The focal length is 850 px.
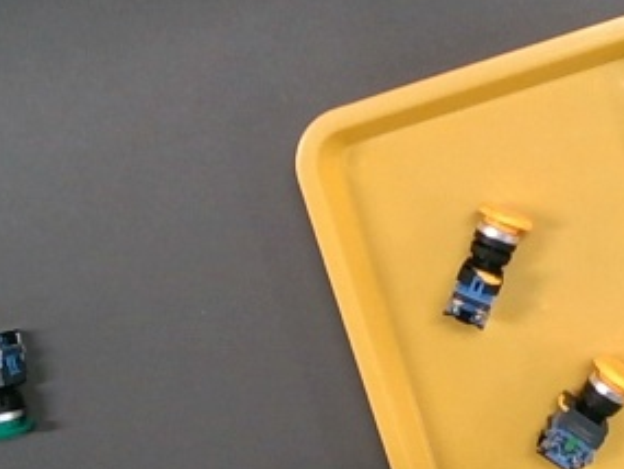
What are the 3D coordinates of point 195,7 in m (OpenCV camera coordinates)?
(-0.079, -0.158, 0.614)

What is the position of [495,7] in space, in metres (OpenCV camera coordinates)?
(0.123, -0.151, 0.560)

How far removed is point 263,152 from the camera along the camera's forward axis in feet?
2.011

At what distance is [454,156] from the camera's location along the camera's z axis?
575 mm

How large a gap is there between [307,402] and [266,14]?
0.911 feet

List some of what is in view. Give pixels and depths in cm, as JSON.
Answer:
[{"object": "tray", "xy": [371, 272], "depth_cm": 59.5}]

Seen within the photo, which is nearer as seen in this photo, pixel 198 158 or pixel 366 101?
pixel 366 101

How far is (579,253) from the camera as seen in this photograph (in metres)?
0.561

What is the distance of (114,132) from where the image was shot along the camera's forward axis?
640 millimetres

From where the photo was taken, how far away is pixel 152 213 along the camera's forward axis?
0.640m

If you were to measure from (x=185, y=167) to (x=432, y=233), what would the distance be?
18.5 centimetres

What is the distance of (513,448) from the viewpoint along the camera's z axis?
58.7 cm

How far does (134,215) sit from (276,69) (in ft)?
0.498

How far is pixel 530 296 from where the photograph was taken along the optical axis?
0.572 meters

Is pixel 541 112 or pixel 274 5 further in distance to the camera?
pixel 274 5

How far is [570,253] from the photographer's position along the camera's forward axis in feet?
1.845

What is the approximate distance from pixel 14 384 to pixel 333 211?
0.964 ft
